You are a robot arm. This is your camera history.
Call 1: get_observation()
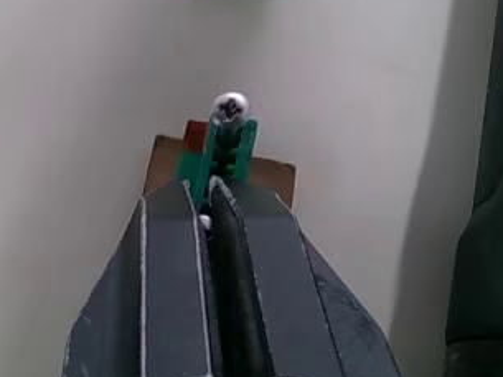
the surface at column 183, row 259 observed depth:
7.4 centimetres
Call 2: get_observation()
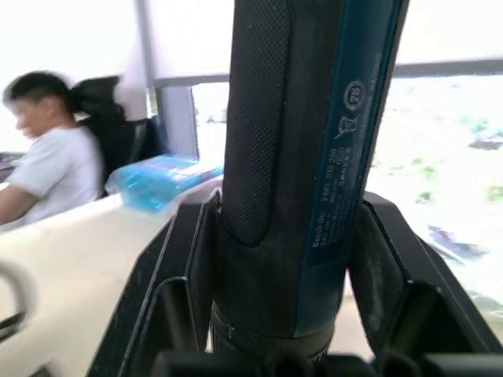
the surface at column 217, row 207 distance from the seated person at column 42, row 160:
102.8 centimetres
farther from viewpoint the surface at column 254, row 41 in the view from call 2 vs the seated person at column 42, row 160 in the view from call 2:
the seated person at column 42, row 160 in the view from call 2
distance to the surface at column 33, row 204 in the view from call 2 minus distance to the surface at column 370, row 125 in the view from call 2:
84.3 centimetres
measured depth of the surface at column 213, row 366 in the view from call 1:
6.3 centimetres
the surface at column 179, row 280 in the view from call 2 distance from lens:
5.9 centimetres
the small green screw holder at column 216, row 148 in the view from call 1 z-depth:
10.7 centimetres
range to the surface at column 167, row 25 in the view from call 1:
14.6 centimetres
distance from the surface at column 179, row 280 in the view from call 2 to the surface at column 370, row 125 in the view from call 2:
4.9 centimetres
